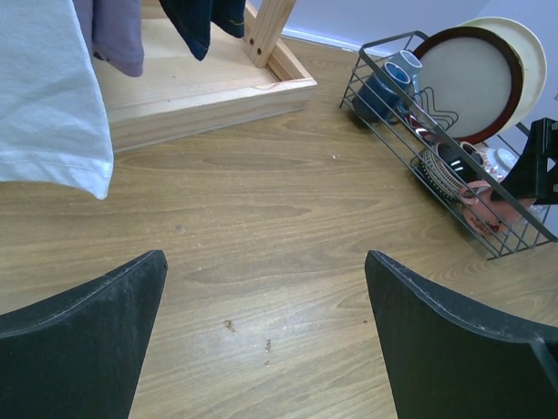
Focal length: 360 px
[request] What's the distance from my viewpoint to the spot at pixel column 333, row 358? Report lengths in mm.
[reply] 375 mm.
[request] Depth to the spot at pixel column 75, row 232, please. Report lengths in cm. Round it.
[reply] 33 cm.
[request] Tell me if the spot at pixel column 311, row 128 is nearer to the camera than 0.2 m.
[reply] No.
